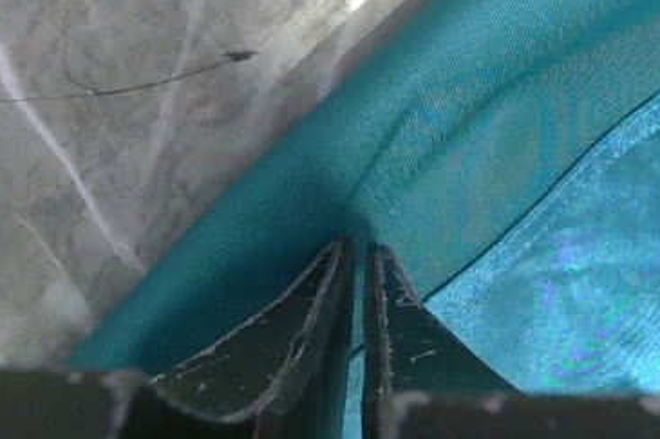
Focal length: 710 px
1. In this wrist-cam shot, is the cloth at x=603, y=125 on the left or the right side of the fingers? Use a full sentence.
For alignment with the cloth, the direction of travel is right.
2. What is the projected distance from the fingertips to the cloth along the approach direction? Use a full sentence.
The remaining forward travel before the fingers are even with the cloth is 3.7 centimetres.
